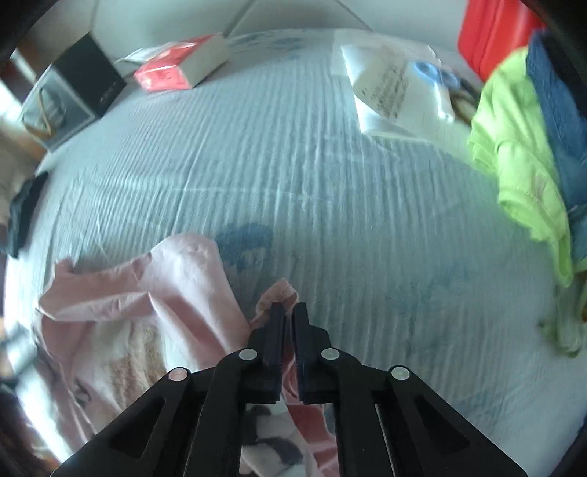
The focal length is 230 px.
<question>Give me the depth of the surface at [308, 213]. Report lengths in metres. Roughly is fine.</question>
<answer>Depth: 0.15 m.</answer>
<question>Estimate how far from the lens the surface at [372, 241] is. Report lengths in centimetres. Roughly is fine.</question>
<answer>That's 14 cm.</answer>
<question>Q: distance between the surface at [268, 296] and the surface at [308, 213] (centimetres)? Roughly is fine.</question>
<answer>I'd say 6 cm.</answer>
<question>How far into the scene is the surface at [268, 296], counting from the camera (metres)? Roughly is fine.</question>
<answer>I'd estimate 0.13 m.</answer>
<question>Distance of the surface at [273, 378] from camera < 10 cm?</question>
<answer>yes</answer>
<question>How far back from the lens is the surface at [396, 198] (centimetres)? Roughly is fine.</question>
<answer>Around 15 cm.</answer>
